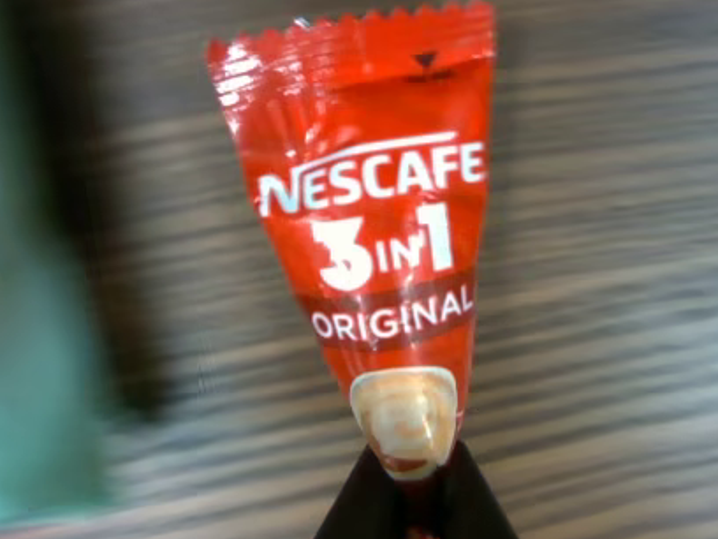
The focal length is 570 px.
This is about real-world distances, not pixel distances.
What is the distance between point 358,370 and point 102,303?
0.044 meters

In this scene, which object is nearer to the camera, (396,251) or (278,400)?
(396,251)

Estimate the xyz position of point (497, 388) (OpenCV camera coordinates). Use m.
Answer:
(0.023, 0.020, 0.094)

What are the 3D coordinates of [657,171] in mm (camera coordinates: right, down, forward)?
(44, -14, 80)

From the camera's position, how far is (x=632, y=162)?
80 mm

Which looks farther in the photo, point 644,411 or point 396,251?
point 644,411

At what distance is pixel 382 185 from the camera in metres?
0.064

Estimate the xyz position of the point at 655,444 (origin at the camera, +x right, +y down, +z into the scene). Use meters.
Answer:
(0.053, 0.031, 0.097)

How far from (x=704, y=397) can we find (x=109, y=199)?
10.0 cm

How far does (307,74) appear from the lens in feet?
0.205

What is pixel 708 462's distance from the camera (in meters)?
0.098

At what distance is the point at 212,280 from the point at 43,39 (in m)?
0.039

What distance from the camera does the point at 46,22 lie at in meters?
0.077

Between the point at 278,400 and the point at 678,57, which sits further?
the point at 278,400

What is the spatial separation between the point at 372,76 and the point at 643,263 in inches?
2.08

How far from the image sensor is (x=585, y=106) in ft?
0.253

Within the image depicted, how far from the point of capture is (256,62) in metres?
0.064

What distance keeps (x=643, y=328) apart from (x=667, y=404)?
0.053ft

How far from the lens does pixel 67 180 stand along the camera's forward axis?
3.31 inches

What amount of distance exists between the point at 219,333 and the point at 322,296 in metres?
0.029

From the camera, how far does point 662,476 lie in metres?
0.099
